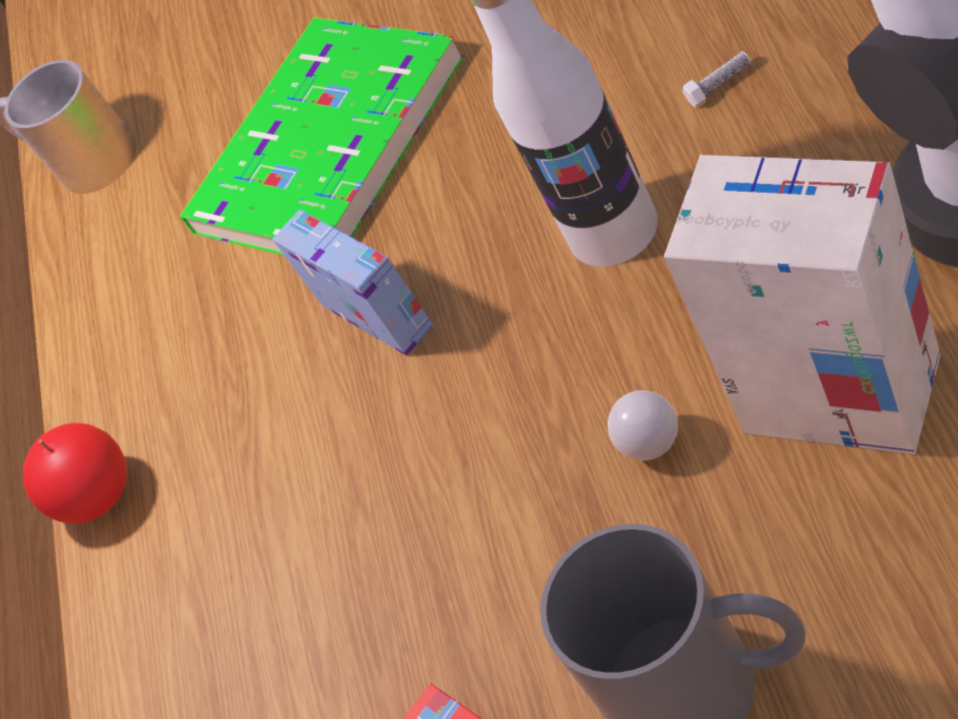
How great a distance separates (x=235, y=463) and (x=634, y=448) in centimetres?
28.1

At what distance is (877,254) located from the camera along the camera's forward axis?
2.554ft

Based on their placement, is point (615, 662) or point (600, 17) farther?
point (600, 17)

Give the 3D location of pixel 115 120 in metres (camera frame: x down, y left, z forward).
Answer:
(-0.183, 0.278, 1.251)

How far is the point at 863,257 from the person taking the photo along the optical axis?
75.8cm

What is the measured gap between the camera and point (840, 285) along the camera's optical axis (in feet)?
2.517

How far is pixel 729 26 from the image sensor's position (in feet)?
3.647

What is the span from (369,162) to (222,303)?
142 millimetres

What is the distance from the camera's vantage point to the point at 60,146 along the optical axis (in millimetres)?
1222

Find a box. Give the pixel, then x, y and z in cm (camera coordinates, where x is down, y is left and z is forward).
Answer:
(807,299), at (-2.9, -15.8, 78.7)

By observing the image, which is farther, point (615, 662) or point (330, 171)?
point (330, 171)

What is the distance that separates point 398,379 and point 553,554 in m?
0.177

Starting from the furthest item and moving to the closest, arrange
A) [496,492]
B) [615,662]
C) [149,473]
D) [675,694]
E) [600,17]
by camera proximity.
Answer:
[600,17] > [149,473] > [496,492] > [615,662] > [675,694]

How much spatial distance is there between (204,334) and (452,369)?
0.201 meters

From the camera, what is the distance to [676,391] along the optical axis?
96.0 centimetres

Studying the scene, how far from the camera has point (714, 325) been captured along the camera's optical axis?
2.747ft

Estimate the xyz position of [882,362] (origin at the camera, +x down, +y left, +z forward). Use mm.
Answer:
(2, -200, 813)

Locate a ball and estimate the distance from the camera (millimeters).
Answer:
[643, 424], 911 millimeters

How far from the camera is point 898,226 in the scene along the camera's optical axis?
31.74 inches
